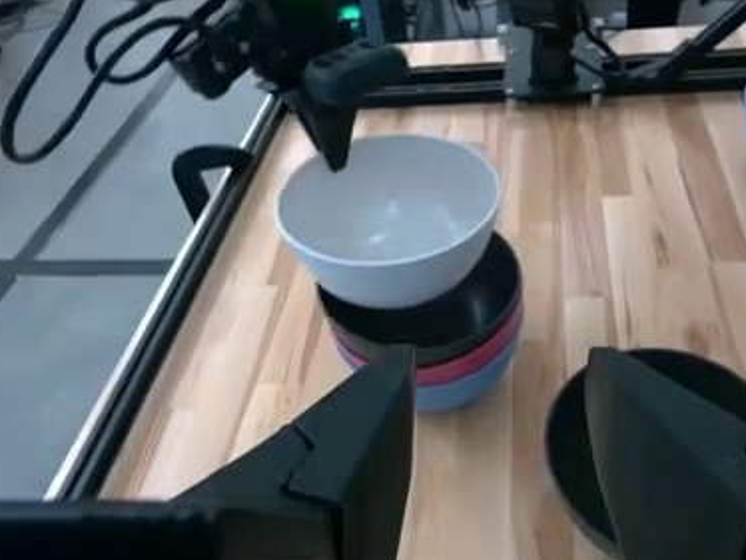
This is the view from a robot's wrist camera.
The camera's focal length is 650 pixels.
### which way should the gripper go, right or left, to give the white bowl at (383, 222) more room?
right

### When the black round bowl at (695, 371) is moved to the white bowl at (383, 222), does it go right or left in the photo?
left

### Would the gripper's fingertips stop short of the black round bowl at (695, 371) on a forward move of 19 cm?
Yes.

